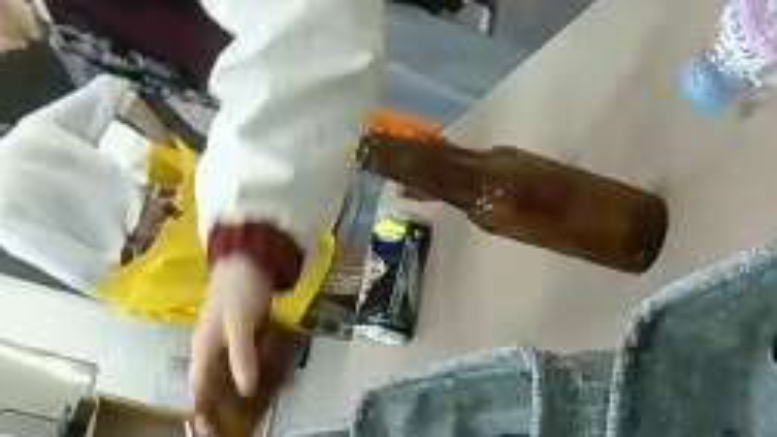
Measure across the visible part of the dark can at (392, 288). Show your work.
Physical span: about 13.5 cm
Edge pixels: (382, 343), (406, 215)
Span in the image = sqrt((406 - 382)^2 + (343 - 215)^2) = 130 px
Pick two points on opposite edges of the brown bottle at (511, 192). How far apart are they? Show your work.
Physical span: about 5.0 cm
Edge pixels: (500, 232), (524, 152)
Span in the image = sqrt((524 - 500)^2 + (232 - 152)^2) = 84 px
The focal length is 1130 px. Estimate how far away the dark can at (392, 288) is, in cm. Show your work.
Distance = focal length * physical span / span in the image = 1130 * 13.5 / 130 = 117.3 cm
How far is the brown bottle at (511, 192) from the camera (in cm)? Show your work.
Distance = focal length * physical span / span in the image = 1130 * 5.0 / 84 = 67.3 cm
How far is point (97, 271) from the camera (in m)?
2.611
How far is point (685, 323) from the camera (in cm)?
50.9
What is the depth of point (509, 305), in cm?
90.1
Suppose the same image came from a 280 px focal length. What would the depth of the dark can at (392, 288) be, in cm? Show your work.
Distance = focal length * physical span / span in the image = 280 * 13.5 / 130 = 29.1 cm
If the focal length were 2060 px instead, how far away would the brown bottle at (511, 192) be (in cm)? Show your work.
Distance = focal length * physical span / span in the image = 2060 * 5.0 / 84 = 122.6 cm
